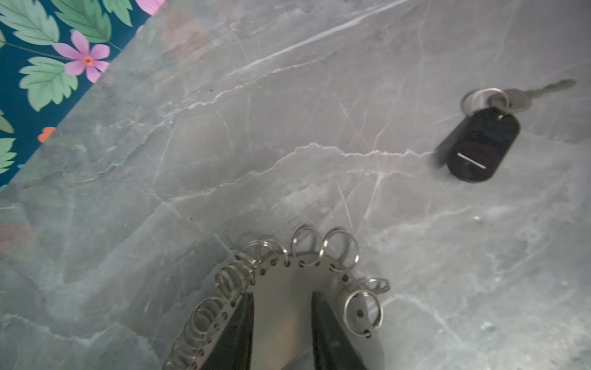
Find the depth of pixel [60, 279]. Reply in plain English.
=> 8.6 inches, roughly.
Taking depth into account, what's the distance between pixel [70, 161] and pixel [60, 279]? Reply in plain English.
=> Around 5.2 inches.
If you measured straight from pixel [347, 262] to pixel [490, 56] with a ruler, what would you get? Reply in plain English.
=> 5.7 inches
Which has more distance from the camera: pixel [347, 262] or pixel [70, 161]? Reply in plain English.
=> Pixel [70, 161] is further away.
